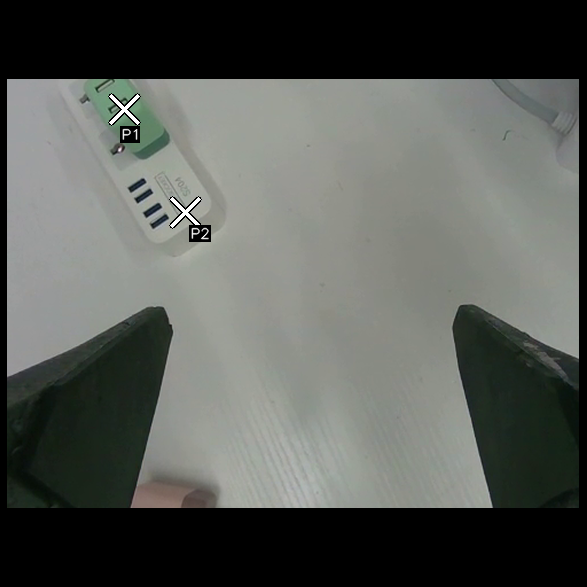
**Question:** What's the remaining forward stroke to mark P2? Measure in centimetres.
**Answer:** 14.5 cm

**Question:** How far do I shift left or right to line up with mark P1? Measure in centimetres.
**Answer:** 11.2 cm to the left

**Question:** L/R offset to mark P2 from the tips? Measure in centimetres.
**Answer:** 8.3 cm to the left

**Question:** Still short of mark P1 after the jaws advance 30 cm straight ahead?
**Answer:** no

